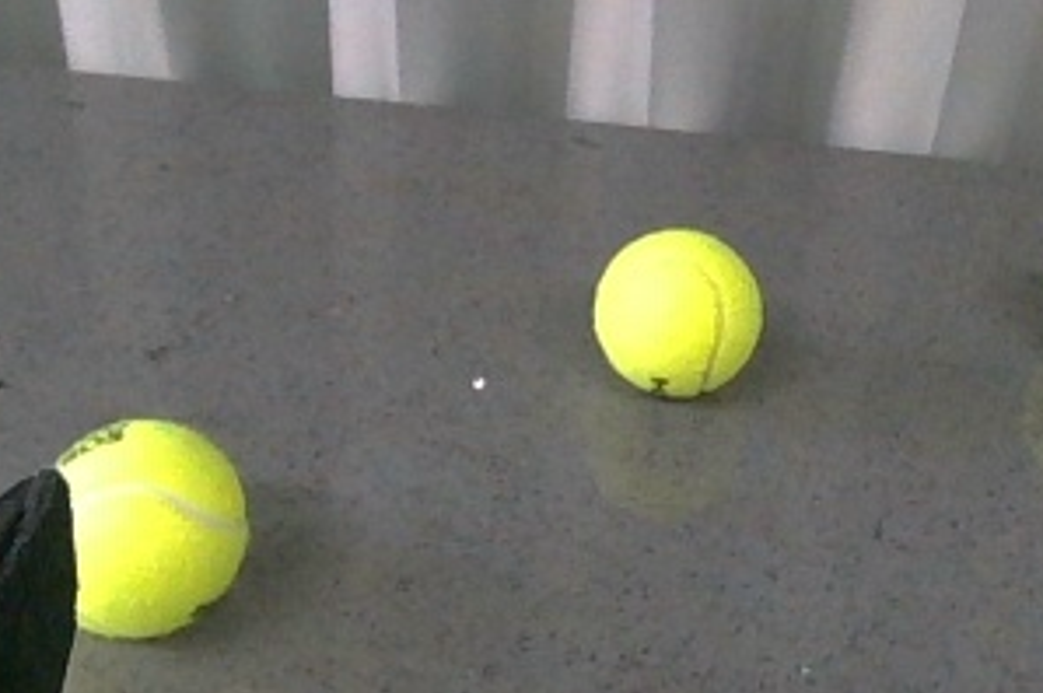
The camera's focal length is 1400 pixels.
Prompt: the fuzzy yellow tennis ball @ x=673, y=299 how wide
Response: Around 64 mm across.

